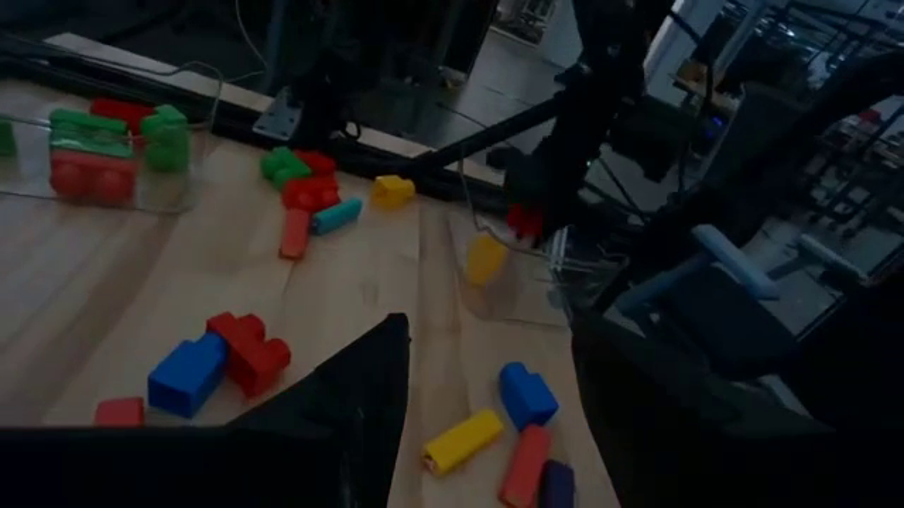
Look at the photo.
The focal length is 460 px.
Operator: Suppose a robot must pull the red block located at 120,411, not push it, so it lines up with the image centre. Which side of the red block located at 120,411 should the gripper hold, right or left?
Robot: Right
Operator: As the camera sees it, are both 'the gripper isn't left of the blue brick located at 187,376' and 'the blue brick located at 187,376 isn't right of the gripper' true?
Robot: Yes
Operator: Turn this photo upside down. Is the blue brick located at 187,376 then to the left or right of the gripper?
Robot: Right
